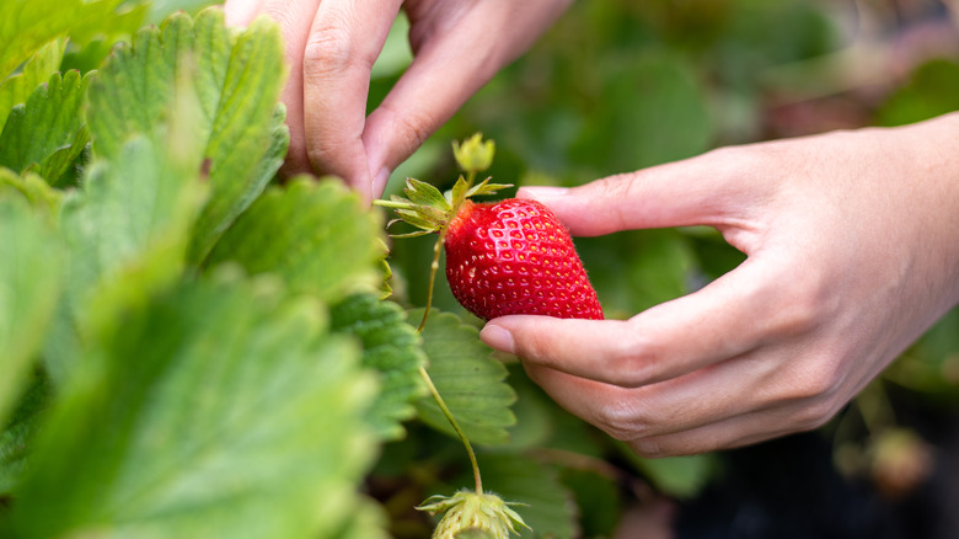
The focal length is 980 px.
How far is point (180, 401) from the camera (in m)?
0.124
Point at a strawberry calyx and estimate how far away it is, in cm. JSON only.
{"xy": [434, 203], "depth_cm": 20.5}
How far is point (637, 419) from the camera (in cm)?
21.7
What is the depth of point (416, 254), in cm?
25.3
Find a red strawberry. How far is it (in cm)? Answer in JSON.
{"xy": [497, 246], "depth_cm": 20.4}
